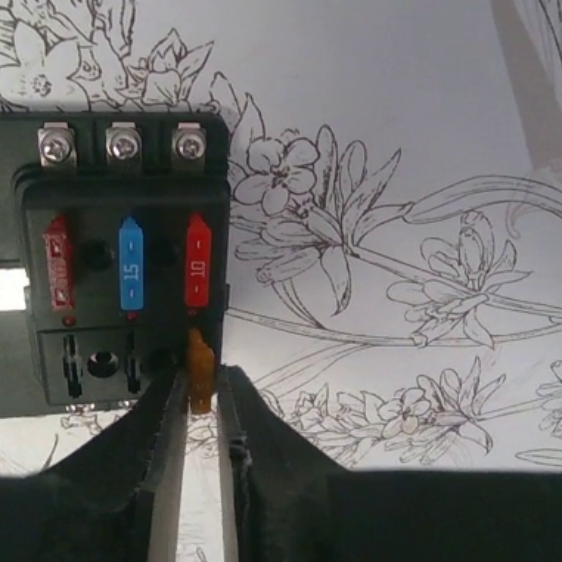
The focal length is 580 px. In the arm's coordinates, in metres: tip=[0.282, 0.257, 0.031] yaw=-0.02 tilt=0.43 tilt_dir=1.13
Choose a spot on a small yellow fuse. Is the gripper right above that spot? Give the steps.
Small yellow fuse: pixel (199, 360)
Going straight down, the gripper lands at: (187, 378)
Error right in the picture: about 0.003 m
Error up in the picture: about 0.008 m
Picture right, in the arm's axes = (cos(yaw), sin(yaw)) = (cos(-0.02), sin(-0.02)) = (1.000, -0.020)
Picture up, in the arm's axes = (-sin(yaw), cos(yaw)) = (0.020, 1.000)
Move = error right * picture right + error up * picture up = 0.003 * (1.000, -0.020) + 0.008 * (0.020, 1.000) = (0.003, 0.008) m
Goal = tip + move = (0.282, 0.257) + (0.003, 0.008) = (0.285, 0.265) m
Length of the move = sqrt(0.003^2 + 0.008^2) = 0.009 m
Lined up (within 0.02 m)? 0.009 < 0.02, so yes
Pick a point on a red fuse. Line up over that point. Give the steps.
Red fuse: pixel (199, 235)
Going straight down, the gripper lands at: (187, 378)
Error right in the picture: about 0.003 m
Error up in the picture: about 0.040 m
Picture right, in the arm's axes = (cos(yaw), sin(yaw)) = (cos(-0.02), sin(-0.02)) = (1.000, -0.020)
Picture up, in the arm's axes = (-sin(yaw), cos(yaw)) = (0.020, 1.000)
Move = error right * picture right + error up * picture up = 0.003 * (1.000, -0.020) + 0.040 * (0.020, 1.000) = (0.004, 0.040) m
Goal = tip + move = (0.282, 0.257) + (0.004, 0.040) = (0.286, 0.297) m
Length of the move = sqrt(0.004^2 + 0.040^2) = 0.040 m
Lined up to begin with (within 0.02 m)? 0.040 >= 0.02, so no
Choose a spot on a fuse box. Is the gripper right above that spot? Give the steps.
Fuse box: pixel (81, 223)
Going straight down, the gripper lands at: (187, 378)
Error right in the picture: about -0.022 m
Error up in the picture: about 0.043 m
Picture right, in the arm's axes = (cos(yaw), sin(yaw)) = (cos(-0.02), sin(-0.02)) = (1.000, -0.020)
Picture up, in the arm's axes = (-sin(yaw), cos(yaw)) = (0.020, 1.000)
Move = error right * picture right + error up * picture up = -0.022 * (1.000, -0.020) + 0.043 * (0.020, 1.000) = (-0.021, 0.043) m
Goal = tip + move = (0.282, 0.257) + (-0.021, 0.043) = (0.261, 0.300) m
Length of the move = sqrt((-0.021)^2 + 0.043^2) = 0.048 m
Lined up (within 0.02 m)? 0.048 >= 0.02, so no
